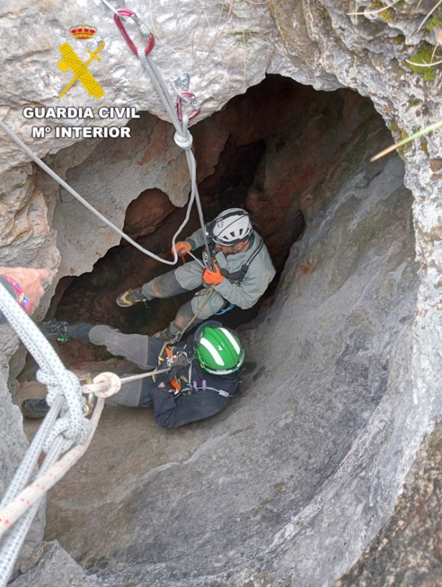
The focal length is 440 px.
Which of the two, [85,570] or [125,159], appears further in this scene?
[125,159]

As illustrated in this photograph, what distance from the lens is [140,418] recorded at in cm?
468

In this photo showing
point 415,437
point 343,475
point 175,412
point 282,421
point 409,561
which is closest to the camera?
point 409,561

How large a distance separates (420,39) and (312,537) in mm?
2610

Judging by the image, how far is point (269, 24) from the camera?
2693mm

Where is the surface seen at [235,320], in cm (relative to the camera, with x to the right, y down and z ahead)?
(22, 42, 682)

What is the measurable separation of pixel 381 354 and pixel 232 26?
2326mm

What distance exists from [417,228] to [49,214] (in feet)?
10.3

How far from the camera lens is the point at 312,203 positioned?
18.5 feet

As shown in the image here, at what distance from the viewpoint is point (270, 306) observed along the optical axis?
588cm

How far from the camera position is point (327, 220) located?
4.92 m

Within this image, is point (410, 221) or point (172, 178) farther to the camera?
point (172, 178)

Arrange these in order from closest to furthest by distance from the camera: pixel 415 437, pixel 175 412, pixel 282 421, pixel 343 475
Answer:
1. pixel 415 437
2. pixel 343 475
3. pixel 282 421
4. pixel 175 412

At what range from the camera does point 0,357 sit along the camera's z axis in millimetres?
3803

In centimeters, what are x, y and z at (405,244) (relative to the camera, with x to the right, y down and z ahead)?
(150, -40, 359)

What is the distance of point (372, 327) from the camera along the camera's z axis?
337 cm

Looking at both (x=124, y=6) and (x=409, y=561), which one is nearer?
(x=409, y=561)

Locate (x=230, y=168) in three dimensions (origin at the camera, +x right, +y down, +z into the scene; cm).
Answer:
(14, -182, 643)

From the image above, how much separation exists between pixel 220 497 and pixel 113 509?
863mm

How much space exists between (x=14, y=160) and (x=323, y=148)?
161 inches

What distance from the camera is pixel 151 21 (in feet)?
8.21

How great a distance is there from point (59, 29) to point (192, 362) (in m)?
3.27

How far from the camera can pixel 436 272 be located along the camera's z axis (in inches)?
93.5
